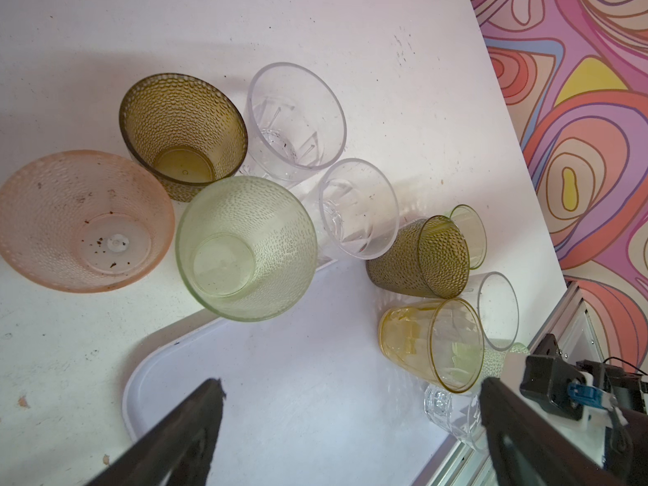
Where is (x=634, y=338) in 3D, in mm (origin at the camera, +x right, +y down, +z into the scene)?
(686, 198, 548)

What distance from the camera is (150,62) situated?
0.26m

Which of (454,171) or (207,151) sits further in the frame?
(454,171)

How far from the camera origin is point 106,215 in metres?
0.23

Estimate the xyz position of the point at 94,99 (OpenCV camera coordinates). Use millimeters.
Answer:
(-181, -107, 240)

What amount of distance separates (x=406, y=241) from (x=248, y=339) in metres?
0.17

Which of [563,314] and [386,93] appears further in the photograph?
[563,314]

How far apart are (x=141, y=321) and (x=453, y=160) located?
467 mm

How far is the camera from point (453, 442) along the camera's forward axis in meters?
0.35

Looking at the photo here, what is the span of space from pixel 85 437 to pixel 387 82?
1.559 feet

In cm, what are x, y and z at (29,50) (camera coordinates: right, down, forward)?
(-21.5, -13.3, 22.6)

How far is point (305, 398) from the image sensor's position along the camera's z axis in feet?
0.91

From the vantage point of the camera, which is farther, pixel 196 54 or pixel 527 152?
pixel 527 152

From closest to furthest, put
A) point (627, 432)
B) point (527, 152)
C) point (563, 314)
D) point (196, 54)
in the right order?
point (627, 432) < point (196, 54) < point (563, 314) < point (527, 152)

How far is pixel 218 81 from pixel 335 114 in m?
0.13

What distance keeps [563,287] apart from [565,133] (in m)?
0.32

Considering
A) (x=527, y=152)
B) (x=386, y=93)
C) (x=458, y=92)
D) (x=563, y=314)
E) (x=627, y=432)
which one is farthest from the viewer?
(x=527, y=152)

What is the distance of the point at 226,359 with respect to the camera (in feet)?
0.82

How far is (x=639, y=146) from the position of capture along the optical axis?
1.513 feet

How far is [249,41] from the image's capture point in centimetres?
31.0

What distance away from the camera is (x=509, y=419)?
0.240 ft

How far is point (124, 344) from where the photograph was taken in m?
0.23

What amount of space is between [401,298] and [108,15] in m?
0.39
